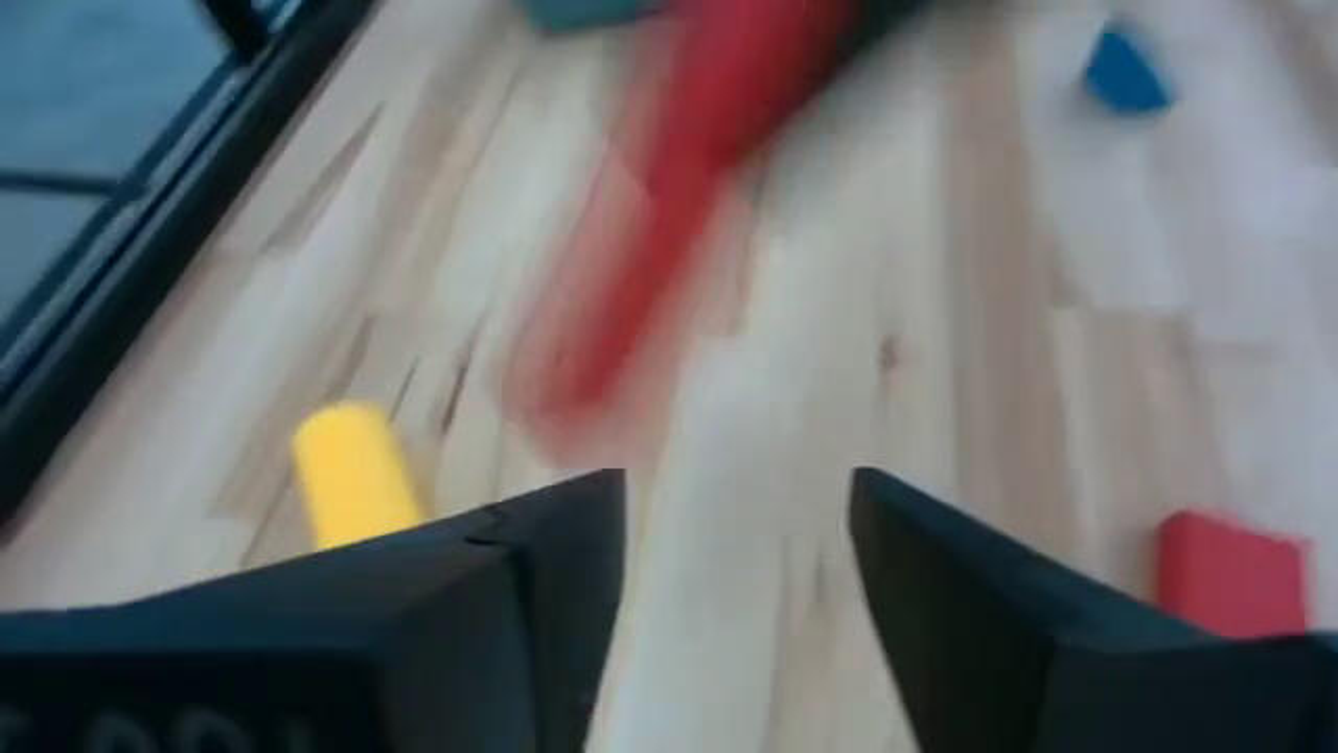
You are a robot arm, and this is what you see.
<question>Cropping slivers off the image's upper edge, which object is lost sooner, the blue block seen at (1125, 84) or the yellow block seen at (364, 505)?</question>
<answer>the blue block</answer>
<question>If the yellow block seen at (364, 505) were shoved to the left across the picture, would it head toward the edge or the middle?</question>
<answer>the edge</answer>
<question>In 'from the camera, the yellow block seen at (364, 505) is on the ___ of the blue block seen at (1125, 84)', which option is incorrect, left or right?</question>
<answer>right</answer>
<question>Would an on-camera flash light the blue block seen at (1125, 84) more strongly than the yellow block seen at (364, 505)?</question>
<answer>no</answer>
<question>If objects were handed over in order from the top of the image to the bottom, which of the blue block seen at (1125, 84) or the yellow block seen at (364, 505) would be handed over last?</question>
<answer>the yellow block</answer>
